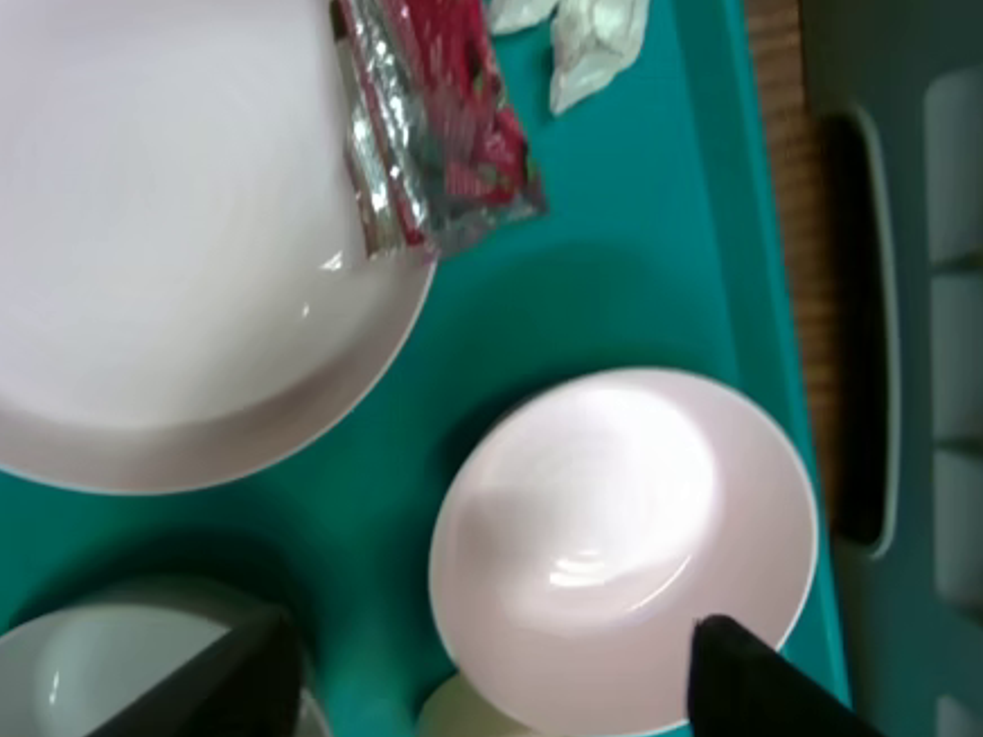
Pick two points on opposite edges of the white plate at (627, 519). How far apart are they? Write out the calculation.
True span ≈ 11.9 cm
Edge pixels: (465, 676), (773, 426)
Span in the image = √((773 - 465)² + (676 - 426)²) = 397 px
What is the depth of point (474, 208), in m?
0.201
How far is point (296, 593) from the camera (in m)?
0.257
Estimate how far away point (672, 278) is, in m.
0.248
